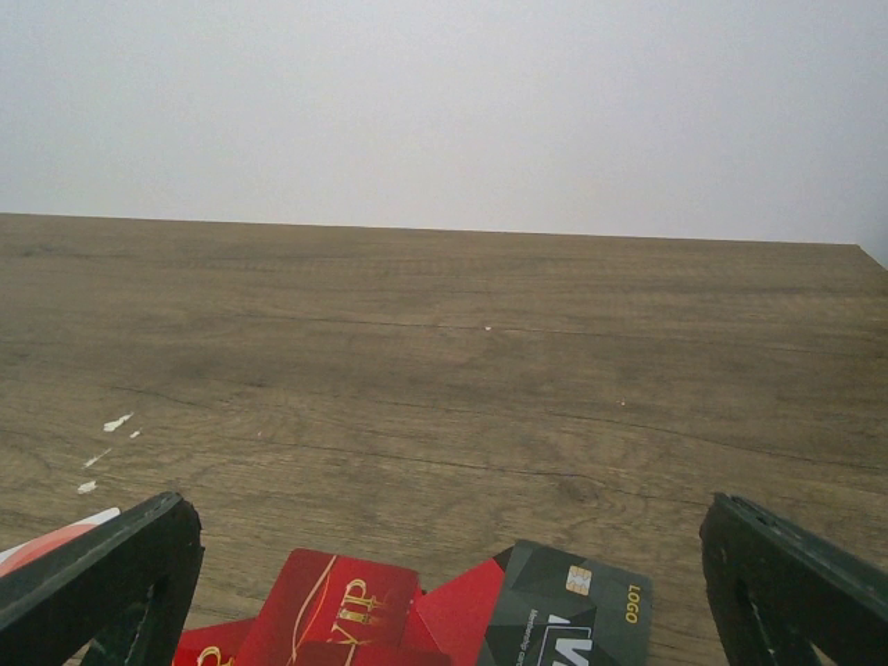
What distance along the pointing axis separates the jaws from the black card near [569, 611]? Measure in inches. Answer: 2.6in
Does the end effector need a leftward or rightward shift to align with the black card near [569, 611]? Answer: Right
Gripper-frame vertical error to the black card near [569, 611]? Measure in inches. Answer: Down by 4.2in
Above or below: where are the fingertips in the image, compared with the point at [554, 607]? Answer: Above
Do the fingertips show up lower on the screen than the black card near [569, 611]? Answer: No
